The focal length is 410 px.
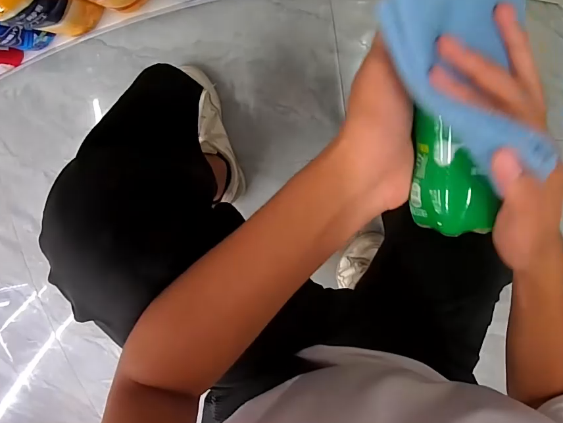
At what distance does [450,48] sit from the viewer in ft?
0.614

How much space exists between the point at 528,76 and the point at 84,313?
1.168 feet

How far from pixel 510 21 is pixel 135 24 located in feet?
2.314

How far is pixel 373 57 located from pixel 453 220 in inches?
4.46

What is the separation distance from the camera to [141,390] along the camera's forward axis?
0.878 ft

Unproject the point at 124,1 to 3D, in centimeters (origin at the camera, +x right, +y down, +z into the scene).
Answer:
(-25.1, -33.4, 54.0)

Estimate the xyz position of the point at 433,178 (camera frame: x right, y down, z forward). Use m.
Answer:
(0.095, -0.023, 0.244)

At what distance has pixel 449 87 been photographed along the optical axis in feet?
0.620

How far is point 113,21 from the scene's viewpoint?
60.6 centimetres

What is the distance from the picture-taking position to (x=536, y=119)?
19.4cm

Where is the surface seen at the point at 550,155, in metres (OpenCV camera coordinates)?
(0.136, -0.034, 0.174)

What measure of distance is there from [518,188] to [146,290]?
25.7 centimetres

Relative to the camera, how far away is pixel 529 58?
192mm

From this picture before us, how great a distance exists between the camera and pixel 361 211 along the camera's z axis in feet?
0.841

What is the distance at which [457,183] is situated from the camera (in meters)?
0.240

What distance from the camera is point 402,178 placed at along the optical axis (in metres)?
0.252
